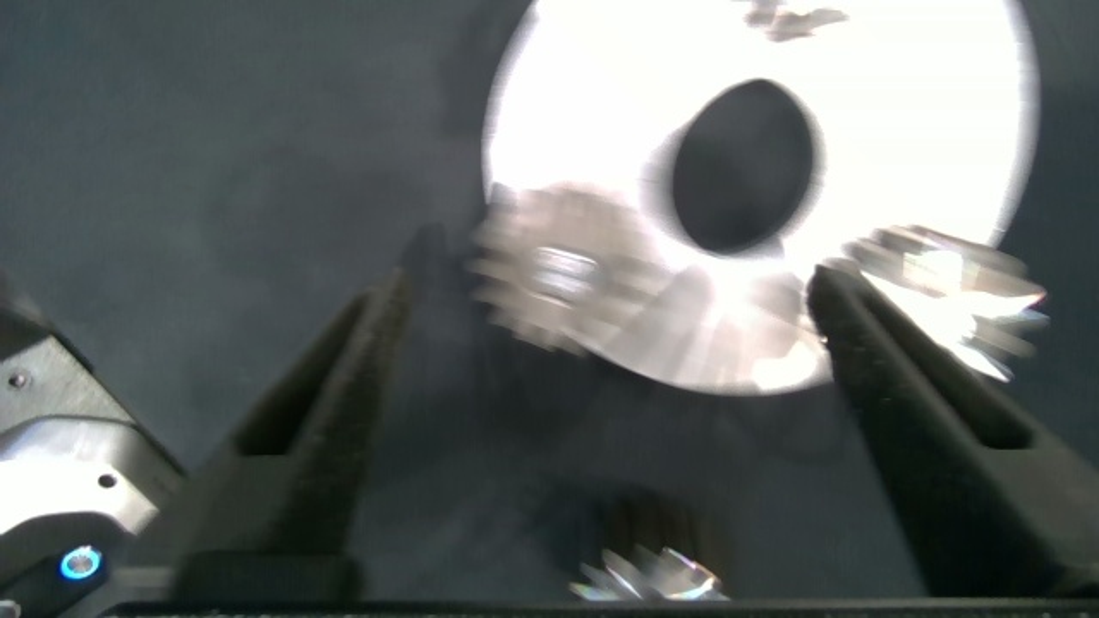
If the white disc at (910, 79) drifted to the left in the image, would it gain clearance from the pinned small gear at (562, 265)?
no

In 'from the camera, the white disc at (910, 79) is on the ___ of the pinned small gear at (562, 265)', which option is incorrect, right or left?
left

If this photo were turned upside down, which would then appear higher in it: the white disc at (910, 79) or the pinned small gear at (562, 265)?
the pinned small gear

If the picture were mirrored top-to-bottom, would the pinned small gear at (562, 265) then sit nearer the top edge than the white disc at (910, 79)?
yes

